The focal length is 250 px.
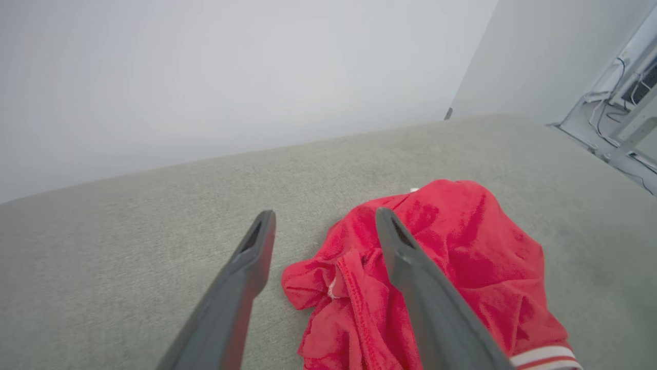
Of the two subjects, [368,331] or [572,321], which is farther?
[572,321]

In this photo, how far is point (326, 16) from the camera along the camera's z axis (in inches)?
16.62

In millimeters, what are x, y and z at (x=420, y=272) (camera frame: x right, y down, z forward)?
(26, 26, 72)

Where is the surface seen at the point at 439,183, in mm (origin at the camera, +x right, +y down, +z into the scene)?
(105, 4, 237)

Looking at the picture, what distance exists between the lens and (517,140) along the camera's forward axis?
1.640 ft

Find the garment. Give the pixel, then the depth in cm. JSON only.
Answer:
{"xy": [461, 267], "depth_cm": 20.2}

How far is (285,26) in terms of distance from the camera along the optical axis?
405 millimetres

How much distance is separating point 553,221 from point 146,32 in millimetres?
605

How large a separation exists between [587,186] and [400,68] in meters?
0.410

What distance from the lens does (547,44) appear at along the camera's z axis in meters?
0.834

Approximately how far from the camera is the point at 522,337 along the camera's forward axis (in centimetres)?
16.2

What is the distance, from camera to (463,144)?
0.455m

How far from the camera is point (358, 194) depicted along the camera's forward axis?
1.060 feet

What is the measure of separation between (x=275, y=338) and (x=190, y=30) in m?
0.402

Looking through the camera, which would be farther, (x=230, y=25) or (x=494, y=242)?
(x=230, y=25)

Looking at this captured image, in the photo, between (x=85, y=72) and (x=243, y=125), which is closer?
(x=85, y=72)

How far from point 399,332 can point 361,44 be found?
1.582ft

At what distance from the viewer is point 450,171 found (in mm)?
379
